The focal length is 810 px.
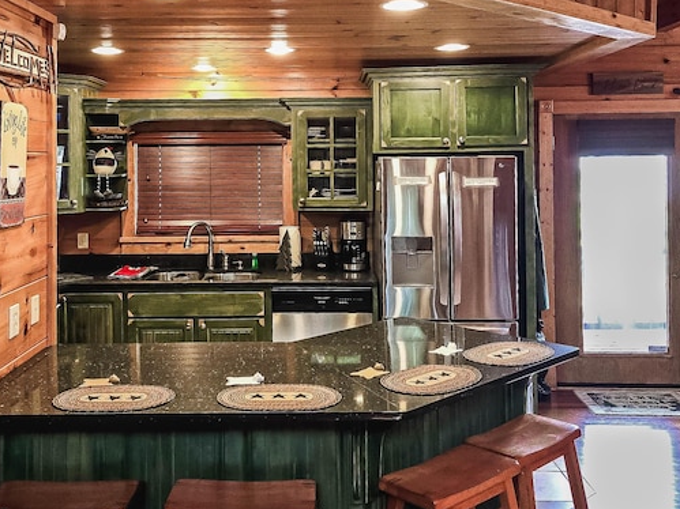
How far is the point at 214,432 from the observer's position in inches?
101

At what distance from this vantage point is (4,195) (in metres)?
2.84

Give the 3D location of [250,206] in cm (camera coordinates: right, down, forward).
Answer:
(-66, -36, 589)

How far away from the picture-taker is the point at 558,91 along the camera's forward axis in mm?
5928

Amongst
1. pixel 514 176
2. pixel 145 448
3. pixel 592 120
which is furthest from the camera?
pixel 592 120

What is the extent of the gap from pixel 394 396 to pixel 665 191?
14.0 ft

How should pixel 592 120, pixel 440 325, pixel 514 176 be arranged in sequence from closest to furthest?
1. pixel 440 325
2. pixel 514 176
3. pixel 592 120

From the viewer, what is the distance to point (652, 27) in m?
3.65

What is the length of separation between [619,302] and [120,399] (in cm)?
456

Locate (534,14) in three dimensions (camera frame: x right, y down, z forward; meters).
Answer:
(0.79, -0.98, 3.28)

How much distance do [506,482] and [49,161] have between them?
7.27 feet

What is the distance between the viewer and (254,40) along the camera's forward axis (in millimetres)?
4413

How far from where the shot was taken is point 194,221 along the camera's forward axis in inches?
231

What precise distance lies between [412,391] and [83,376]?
1.18 meters

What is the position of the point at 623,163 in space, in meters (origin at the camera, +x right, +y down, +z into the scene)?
(2.12, -0.68, 6.09)

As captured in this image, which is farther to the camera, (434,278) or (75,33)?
(434,278)

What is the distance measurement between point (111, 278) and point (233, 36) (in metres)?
1.99

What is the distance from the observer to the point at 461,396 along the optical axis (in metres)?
2.65

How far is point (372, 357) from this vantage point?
3218 millimetres

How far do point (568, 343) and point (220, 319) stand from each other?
8.62 feet

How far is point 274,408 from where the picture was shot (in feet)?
8.05

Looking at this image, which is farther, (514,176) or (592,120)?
(592,120)
